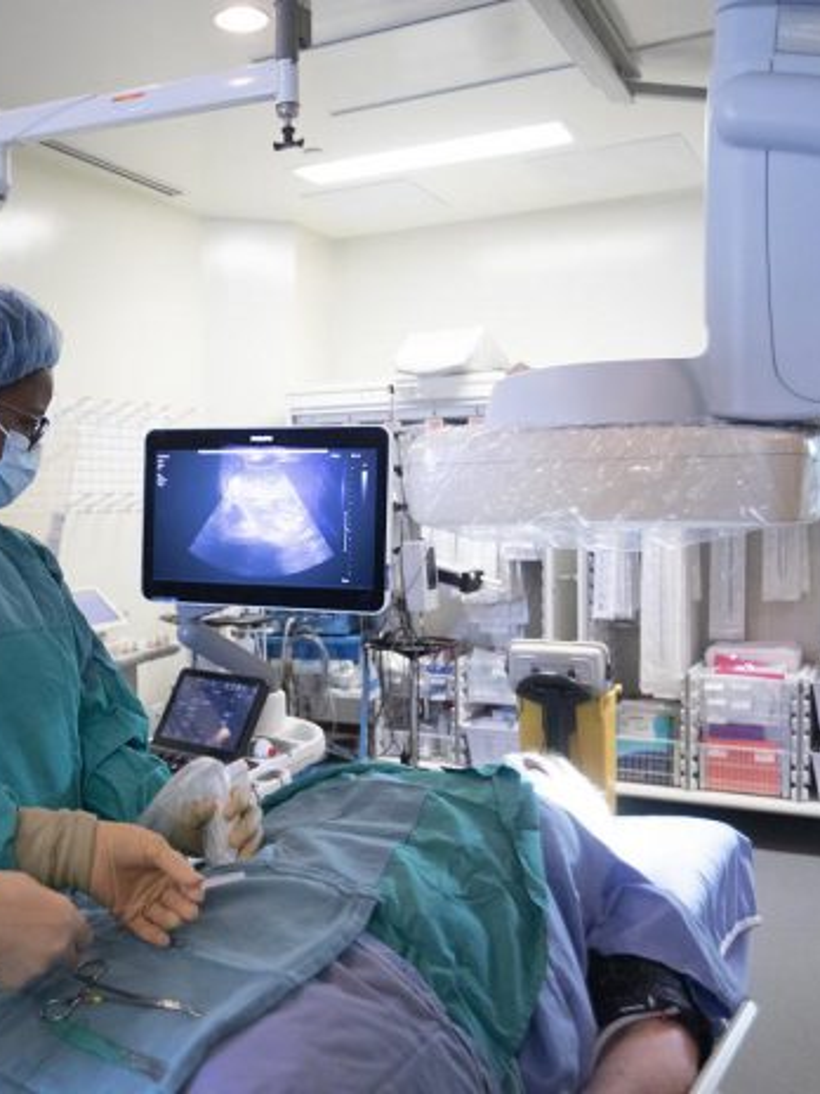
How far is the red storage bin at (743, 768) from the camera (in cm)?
402.0
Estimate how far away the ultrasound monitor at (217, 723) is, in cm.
247.1
